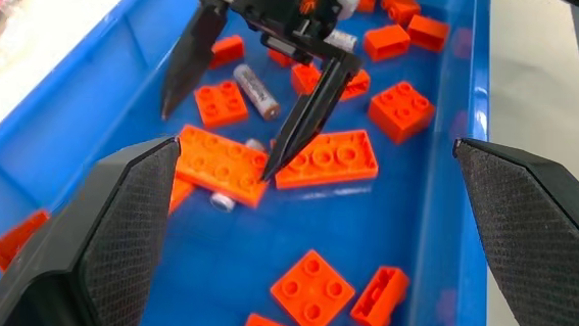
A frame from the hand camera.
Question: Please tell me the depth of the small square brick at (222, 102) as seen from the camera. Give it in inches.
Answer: 10.5

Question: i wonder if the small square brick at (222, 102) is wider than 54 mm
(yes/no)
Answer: no

